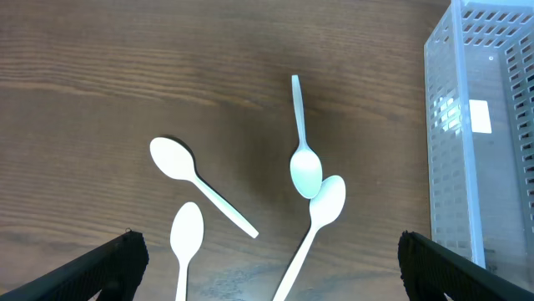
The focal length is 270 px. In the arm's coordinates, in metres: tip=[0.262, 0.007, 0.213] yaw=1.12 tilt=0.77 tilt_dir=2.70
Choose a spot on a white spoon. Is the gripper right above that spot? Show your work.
White spoon: pixel (304, 164)
Spot straight below the gripper: (269, 242)
Gap right in the picture: about 0.041 m
Gap up in the picture: about 0.087 m
Picture right, in the arm's axes = (cos(yaw), sin(yaw)) = (cos(1.12), sin(1.12)) = (0.436, 0.900)
Picture up, in the arm's axes = (-sin(yaw), cos(yaw)) = (-0.900, 0.436)
Move = gap right * picture right + gap up * picture up = 0.041 * (0.436, 0.900) + 0.087 * (-0.900, 0.436) = (-0.060, 0.075) m
Target = tip + move = (0.262, 0.007) + (-0.060, 0.075) = (0.202, 0.082) m
Distance to move = sqrt((-0.060)^2 + 0.075^2) = 0.096 m
Lined up (within 0.02 m)? 0.096 >= 0.02, so no
